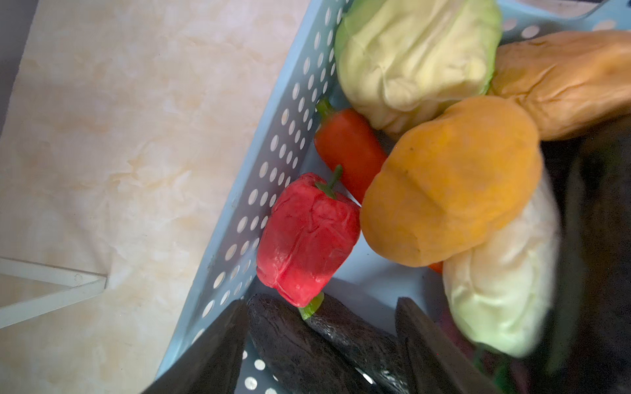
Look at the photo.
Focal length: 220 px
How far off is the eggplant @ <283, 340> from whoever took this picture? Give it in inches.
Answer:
5.9 inches
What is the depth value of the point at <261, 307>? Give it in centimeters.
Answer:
16.0 centimeters
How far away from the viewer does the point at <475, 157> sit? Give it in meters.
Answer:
0.086 meters
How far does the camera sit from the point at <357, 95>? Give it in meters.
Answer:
0.132 meters
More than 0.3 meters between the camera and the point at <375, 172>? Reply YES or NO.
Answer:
NO
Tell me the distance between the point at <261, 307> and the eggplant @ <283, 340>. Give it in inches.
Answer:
1.0 inches
